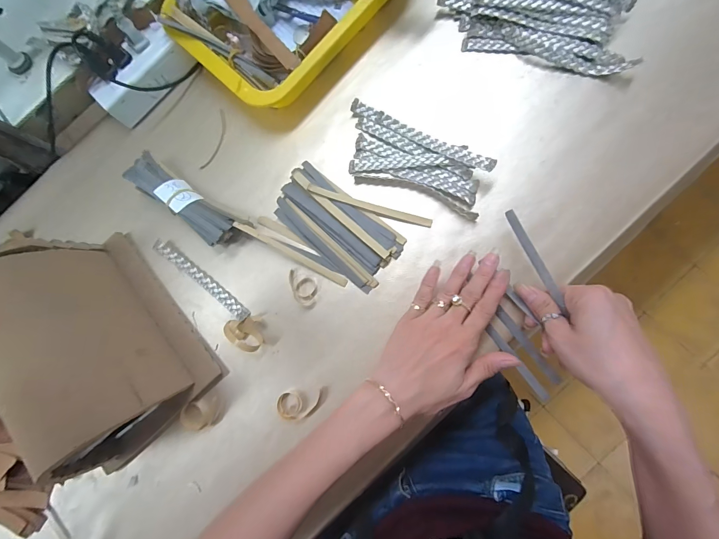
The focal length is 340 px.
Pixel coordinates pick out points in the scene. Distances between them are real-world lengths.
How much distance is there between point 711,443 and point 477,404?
1014 mm

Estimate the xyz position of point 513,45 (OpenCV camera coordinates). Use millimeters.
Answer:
(164, -240, 359)

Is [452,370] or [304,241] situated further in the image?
[304,241]

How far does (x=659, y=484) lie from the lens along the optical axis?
0.235 m

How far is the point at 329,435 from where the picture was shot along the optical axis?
0.941ft

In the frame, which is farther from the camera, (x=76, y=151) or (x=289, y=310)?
(x=76, y=151)

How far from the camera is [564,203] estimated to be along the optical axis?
33.9 cm

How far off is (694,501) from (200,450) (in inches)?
16.16

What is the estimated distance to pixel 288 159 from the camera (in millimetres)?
384

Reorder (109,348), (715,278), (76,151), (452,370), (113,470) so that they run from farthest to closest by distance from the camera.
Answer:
1. (715,278)
2. (76,151)
3. (113,470)
4. (109,348)
5. (452,370)

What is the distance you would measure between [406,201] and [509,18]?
21.7 centimetres

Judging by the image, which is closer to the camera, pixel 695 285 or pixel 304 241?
pixel 304 241

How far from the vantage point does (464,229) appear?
34.7 cm

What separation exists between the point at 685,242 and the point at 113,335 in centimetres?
133.1

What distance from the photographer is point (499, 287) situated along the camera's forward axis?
0.989ft

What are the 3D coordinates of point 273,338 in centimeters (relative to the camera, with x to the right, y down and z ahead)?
(-9.2, 7.4, 36.0)

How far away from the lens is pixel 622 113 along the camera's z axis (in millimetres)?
342

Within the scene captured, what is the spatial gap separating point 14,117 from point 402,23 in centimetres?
47.1

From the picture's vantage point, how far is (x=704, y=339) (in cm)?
92.5

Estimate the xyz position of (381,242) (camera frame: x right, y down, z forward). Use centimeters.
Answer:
(2.2, -2.8, 34.8)

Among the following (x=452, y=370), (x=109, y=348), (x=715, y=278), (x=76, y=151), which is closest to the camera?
(x=452, y=370)

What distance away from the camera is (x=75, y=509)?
1.185 ft

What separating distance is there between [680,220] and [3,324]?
4.611 feet
